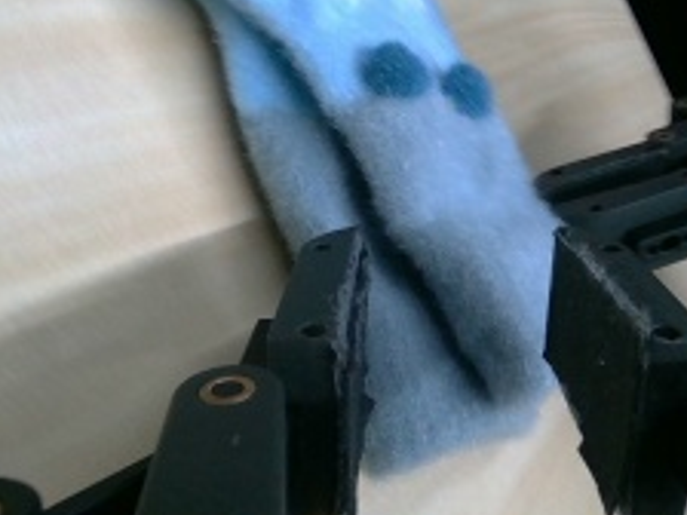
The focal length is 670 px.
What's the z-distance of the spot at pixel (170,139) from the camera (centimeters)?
11.5
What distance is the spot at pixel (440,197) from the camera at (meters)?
0.125
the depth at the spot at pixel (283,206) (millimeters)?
120
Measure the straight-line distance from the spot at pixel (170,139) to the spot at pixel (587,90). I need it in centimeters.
22.8
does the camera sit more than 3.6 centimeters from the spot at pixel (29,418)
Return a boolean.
true
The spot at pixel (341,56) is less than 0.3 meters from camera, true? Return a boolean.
true
